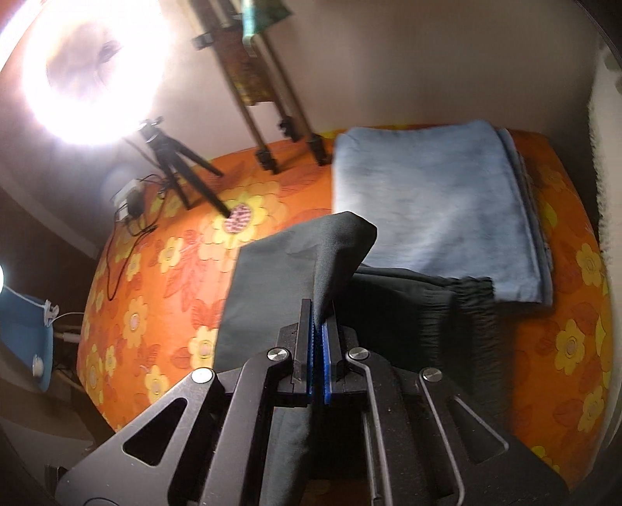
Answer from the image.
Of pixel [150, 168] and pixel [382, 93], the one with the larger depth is pixel [150, 168].
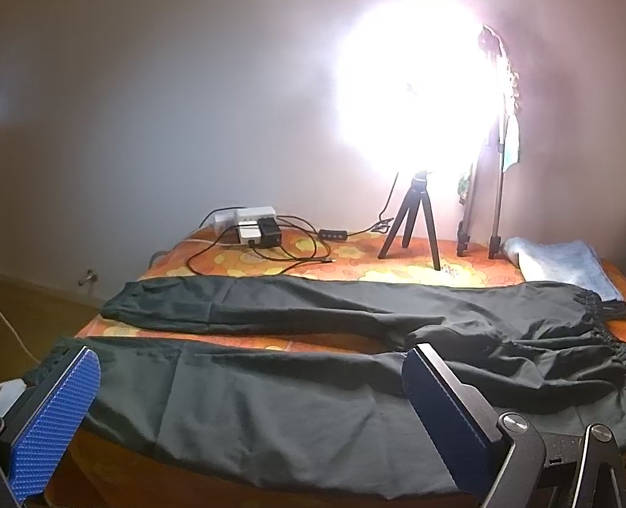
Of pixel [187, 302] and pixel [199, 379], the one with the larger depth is pixel [187, 302].
